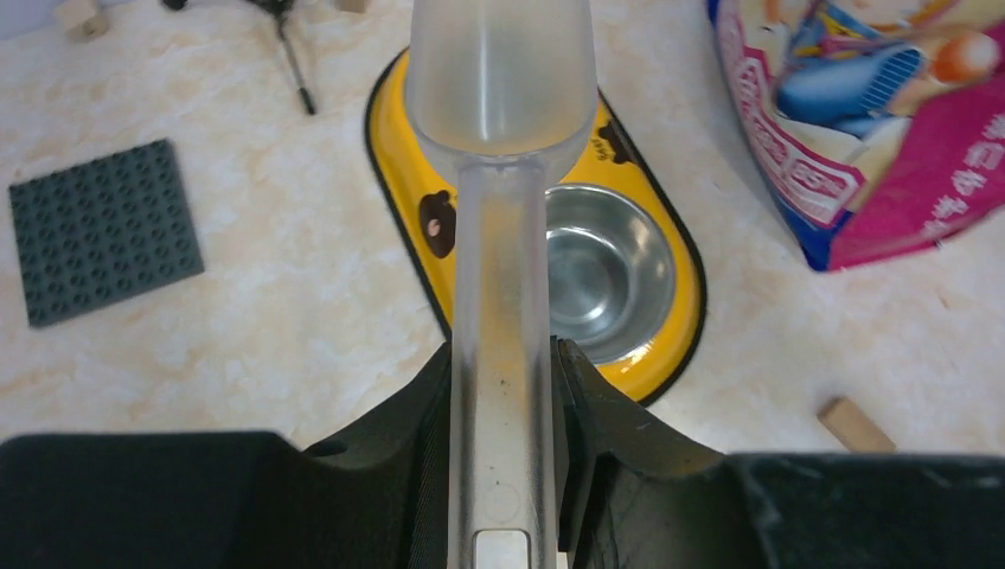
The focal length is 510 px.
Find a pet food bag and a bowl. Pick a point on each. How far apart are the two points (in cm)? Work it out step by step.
Pet food bag: pixel (866, 77), depth ≈ 30.3 cm
Bowl: pixel (612, 279), depth ≈ 40.6 cm
Offset across the image ≈ 17.9 cm
Depth offset = 40.6 − 30.3 = 10.3 cm
Distance = √(offset across the image² + depth offset²) = √(17.9² + 10.3²) = 20.7 cm
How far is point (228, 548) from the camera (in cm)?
2.9
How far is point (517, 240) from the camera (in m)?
0.13
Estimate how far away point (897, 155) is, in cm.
32.9
